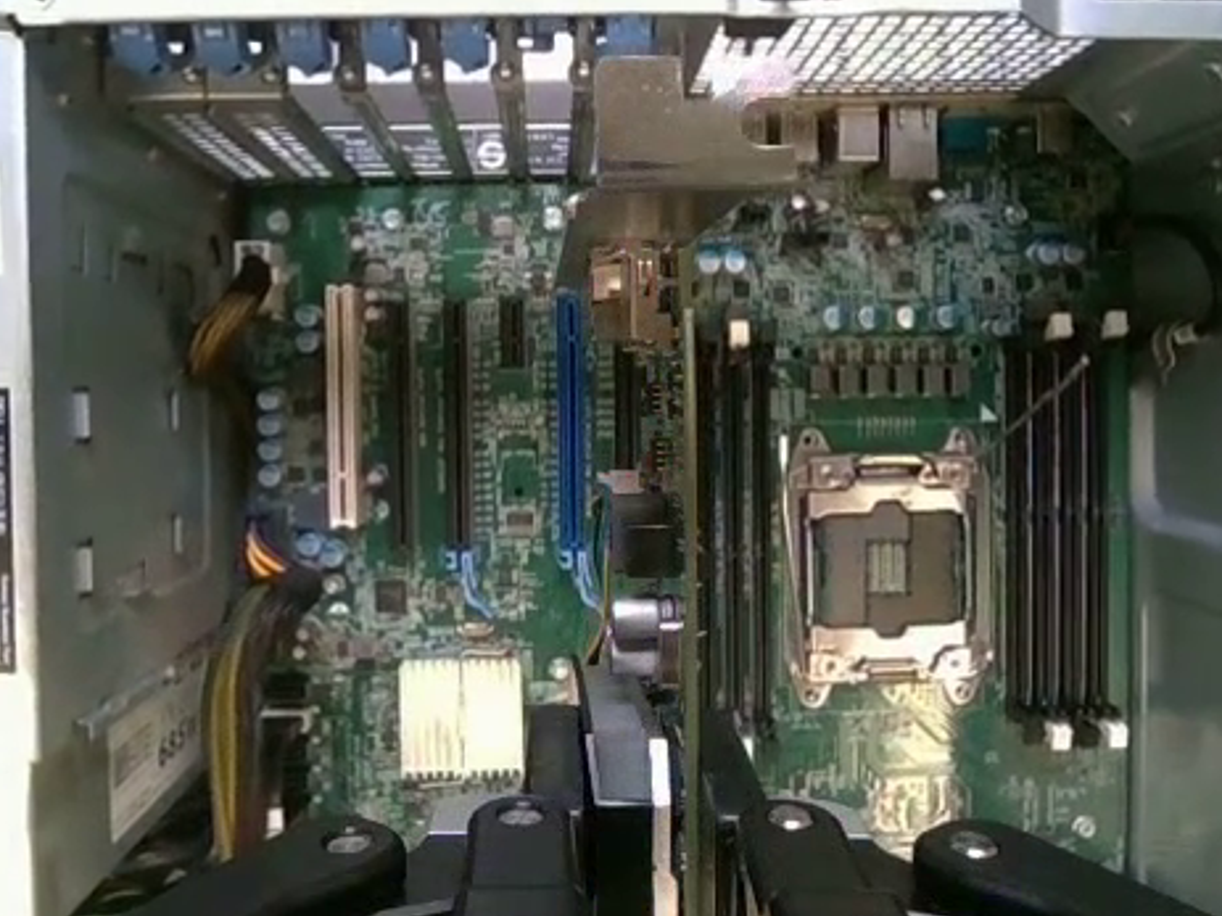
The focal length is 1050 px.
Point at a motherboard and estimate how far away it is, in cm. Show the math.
Location: (816, 434)
Edges: (249, 501), (1119, 484)
Size in the image = sqrt((1119 - 249)^2 + (501 - 484)^2) = 870 px
True size ≈ 31.8 cm
Distance = focal length * true size / size in the image = 1050 * 31.8 / 870 = 38.4 cm
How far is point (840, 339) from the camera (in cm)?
37.9
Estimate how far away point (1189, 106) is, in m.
0.287
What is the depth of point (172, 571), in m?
0.320
